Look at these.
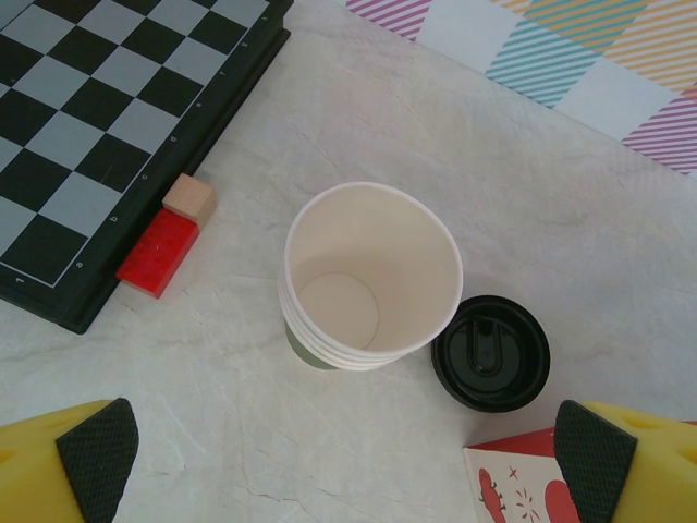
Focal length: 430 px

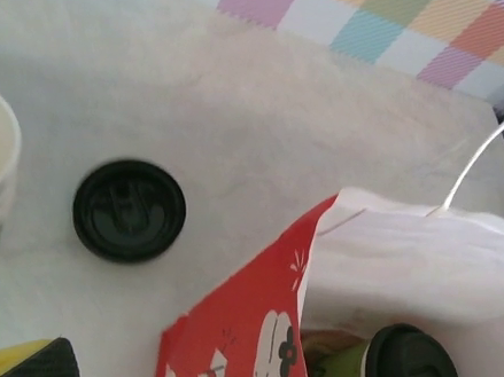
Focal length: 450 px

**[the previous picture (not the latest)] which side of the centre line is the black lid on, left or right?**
Right.

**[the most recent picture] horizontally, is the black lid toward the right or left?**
Left.

